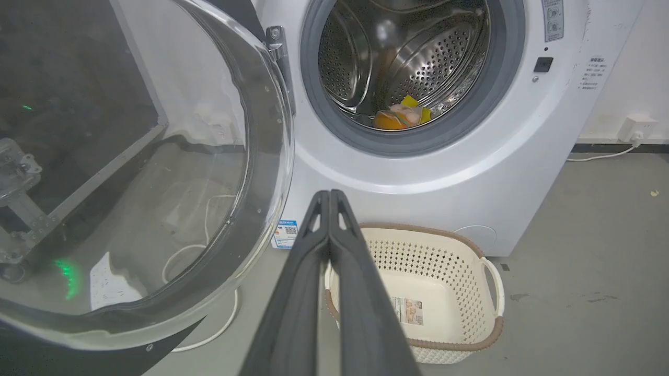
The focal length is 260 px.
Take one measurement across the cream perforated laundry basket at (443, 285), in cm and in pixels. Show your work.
Real span ≈ 25.2 cm
Endpoints: (419, 227), (472, 352)
Apparent span = √((472 − 419)² + (352 − 227)²) = 136 px
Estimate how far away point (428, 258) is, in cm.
60.4
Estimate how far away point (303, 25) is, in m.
0.386
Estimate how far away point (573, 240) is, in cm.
69.6
